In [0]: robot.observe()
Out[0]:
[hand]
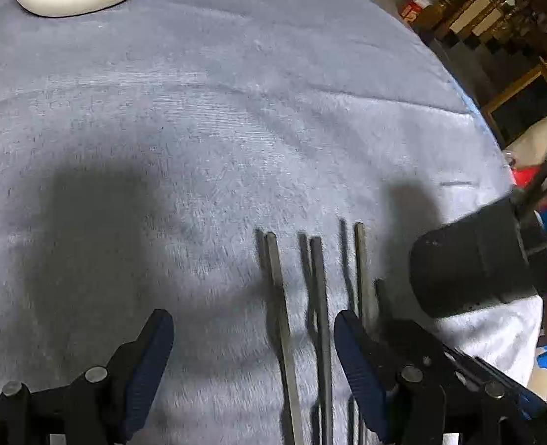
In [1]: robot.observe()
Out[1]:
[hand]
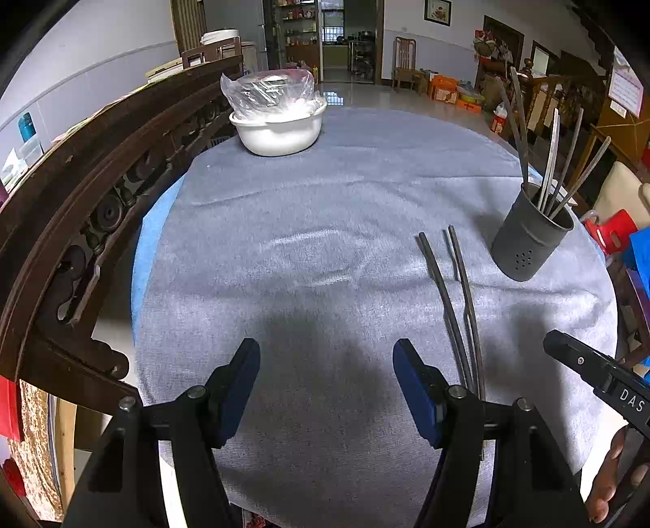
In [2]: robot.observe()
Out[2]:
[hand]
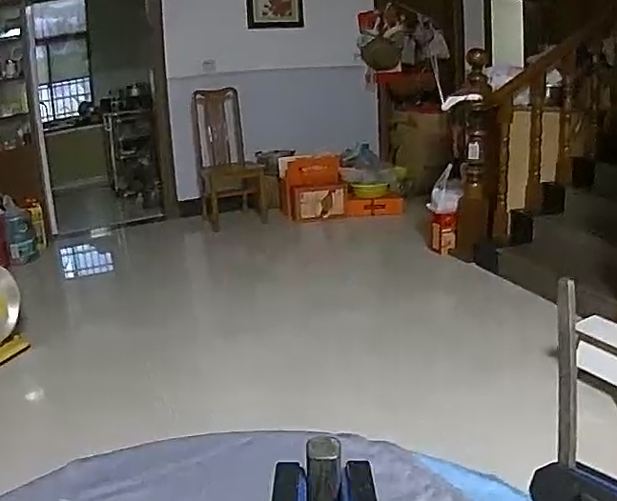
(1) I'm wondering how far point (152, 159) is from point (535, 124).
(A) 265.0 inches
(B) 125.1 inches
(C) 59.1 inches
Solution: (B) 125.1 inches
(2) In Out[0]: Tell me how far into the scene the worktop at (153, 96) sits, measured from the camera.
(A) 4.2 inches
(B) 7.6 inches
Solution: (B) 7.6 inches
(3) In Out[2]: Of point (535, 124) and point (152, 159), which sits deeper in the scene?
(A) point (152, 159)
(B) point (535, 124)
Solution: (A) point (152, 159)
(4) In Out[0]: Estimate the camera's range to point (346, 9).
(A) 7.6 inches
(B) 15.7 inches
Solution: (B) 15.7 inches
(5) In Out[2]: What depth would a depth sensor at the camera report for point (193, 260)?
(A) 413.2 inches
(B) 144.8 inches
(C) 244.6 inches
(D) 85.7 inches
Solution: (B) 144.8 inches
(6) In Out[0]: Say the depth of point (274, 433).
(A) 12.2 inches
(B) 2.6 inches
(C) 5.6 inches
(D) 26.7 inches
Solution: (C) 5.6 inches
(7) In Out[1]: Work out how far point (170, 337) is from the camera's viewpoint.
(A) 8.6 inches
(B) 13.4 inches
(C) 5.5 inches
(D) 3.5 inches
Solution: (A) 8.6 inches
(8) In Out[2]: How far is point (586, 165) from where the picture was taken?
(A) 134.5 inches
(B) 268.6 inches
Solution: (A) 134.5 inches
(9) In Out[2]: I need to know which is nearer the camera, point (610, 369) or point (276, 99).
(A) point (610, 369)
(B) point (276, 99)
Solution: (A) point (610, 369)
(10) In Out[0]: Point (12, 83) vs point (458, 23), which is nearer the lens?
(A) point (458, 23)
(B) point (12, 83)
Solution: (B) point (12, 83)
